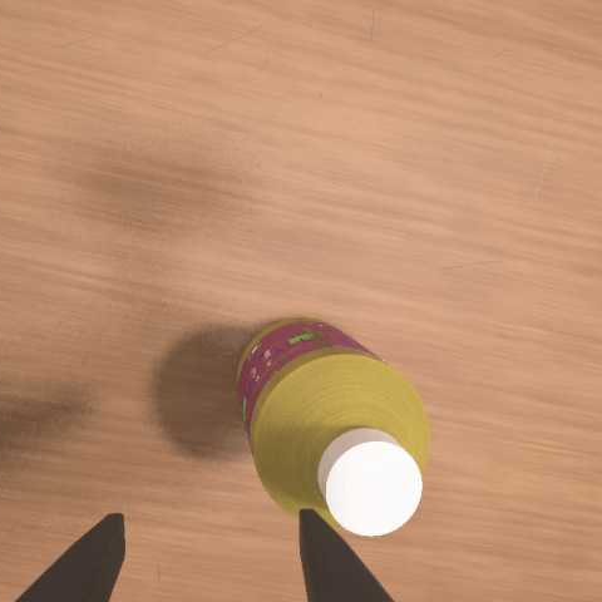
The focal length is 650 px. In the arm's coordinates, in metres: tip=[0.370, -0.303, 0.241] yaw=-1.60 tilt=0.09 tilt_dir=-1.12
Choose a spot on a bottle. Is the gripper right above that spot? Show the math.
Bottle: at (332, 427)
Spot straight below the gripper: (203, 378)
Error right in the picture ≈ 0.042 m
Error up in the picture ≈ 0.010 m, ignoring height (the point only appears below the landing spot because of the viewpoint)
Picture right, in the arm's axes = (cos(yaw), sin(yaw)) = (cos(-1.60), sin(-1.60)) = (-0.029, -1.000)
Picture up, in the arm's axes = (-sin(yaw), cos(yaw)) = (1.000, -0.029)
Move = error right × picture right + error up × picture up = 0.042 × (-0.029, -1.000) + 0.010 × (1.000, -0.029) = (0.009, -0.042) m
New position = tip + move = (0.370, -0.303) + (0.009, -0.042) = (0.379, -0.345) m
Length of the move = √(0.009² + (-0.042)²) = 0.043 m
Lined up (within 0.02 m)? 0.043 ≥ 0.02, so no
